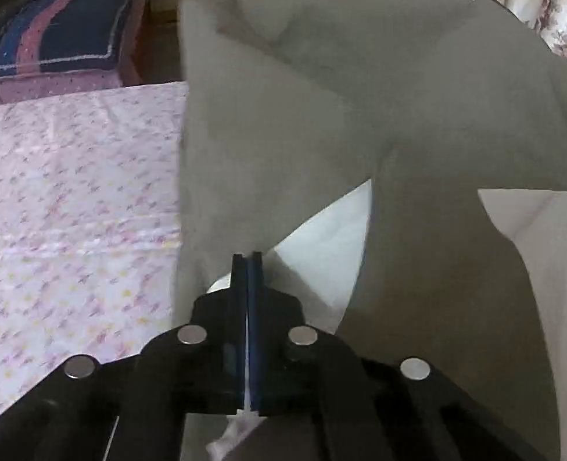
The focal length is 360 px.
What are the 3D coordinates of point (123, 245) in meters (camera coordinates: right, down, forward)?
(-0.083, 0.010, 0.174)

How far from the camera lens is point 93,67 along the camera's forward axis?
838 mm

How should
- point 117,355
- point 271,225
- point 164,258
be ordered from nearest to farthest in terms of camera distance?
point 271,225
point 117,355
point 164,258

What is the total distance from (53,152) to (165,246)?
12.2cm

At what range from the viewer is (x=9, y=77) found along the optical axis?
2.563ft

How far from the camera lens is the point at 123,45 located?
2.964 ft

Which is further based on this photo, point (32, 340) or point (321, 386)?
point (32, 340)

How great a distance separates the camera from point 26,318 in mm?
141

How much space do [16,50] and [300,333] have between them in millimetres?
1176

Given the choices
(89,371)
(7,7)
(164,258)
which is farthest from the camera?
(7,7)

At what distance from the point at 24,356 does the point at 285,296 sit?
13.2 cm

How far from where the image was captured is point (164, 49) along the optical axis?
1723 millimetres

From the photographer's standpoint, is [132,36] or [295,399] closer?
[295,399]

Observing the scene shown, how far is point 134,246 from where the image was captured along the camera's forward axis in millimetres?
175

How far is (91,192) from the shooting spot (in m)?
0.193

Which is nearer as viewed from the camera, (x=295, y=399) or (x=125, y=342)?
(x=295, y=399)

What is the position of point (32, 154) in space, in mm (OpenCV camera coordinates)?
(-178, -48, 205)

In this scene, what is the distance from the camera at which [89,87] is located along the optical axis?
89.6 centimetres

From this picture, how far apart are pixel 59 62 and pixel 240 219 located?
1027 millimetres

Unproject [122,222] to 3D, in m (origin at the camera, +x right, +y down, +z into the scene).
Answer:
(-0.088, -0.002, 0.183)

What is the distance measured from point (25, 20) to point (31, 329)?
124.4 centimetres

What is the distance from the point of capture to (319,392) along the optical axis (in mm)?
66

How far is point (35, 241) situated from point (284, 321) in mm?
159
